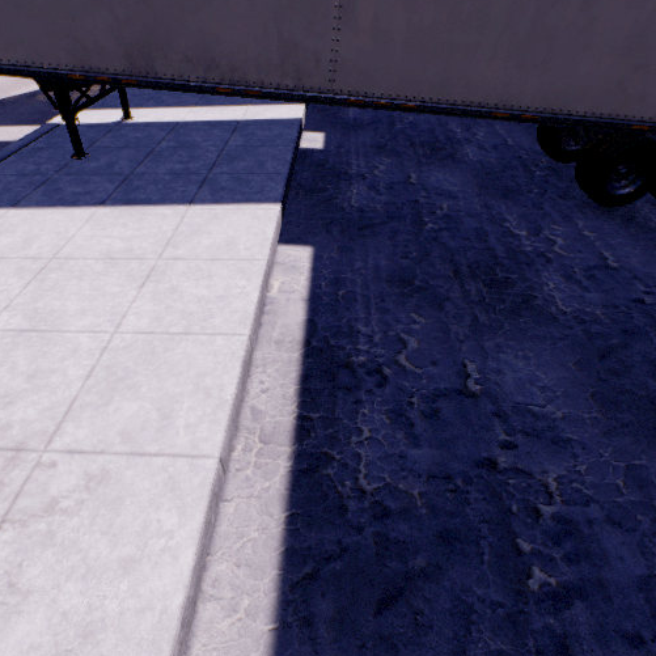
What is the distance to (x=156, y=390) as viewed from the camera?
128 inches

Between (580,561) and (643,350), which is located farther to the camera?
(643,350)

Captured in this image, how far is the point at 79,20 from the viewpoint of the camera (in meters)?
5.83

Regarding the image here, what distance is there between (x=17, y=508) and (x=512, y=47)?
7.50 metres

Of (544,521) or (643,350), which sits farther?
(643,350)

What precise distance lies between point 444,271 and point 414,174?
129 inches

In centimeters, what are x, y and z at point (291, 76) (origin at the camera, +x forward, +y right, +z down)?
(624, -55, -363)

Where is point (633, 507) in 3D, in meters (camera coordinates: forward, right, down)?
(3.30, 2.37, 1.40)

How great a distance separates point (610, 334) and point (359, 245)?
128 inches

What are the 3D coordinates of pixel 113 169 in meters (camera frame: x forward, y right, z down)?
(6.77, -3.49, -2.55)

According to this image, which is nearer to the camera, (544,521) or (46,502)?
(46,502)

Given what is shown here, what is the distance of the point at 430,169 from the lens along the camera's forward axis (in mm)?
8406

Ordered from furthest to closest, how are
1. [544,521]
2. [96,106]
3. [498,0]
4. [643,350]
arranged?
[96,106] > [498,0] > [643,350] > [544,521]

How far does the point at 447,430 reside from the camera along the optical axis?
12.2 feet

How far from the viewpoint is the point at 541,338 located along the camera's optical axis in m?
4.77

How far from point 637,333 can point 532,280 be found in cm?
129

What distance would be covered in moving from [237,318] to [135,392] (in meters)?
1.13

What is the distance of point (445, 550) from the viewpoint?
293 centimetres

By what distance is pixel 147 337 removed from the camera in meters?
3.72

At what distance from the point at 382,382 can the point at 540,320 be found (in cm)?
224

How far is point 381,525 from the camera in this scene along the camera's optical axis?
3.03m

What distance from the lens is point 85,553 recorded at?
7.57ft

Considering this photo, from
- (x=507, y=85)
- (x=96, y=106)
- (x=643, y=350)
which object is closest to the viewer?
(x=643, y=350)
